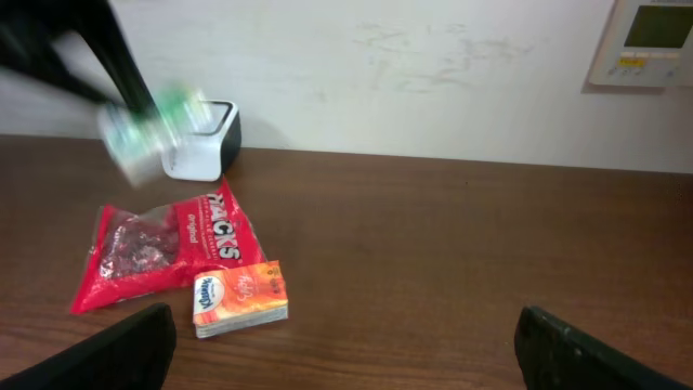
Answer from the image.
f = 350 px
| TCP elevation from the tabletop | 17.3 cm |
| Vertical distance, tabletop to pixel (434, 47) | 18.5 cm |
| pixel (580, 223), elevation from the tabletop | 0.0 cm |
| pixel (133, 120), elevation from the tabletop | 17.0 cm |
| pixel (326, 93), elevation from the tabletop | 10.4 cm |
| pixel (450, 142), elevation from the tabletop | 3.1 cm |
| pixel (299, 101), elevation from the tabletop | 8.8 cm |
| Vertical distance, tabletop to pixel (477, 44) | 19.2 cm |
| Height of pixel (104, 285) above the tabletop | 2.4 cm |
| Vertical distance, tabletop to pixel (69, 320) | 0.0 cm |
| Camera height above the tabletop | 25.0 cm |
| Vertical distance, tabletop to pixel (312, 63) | 15.1 cm |
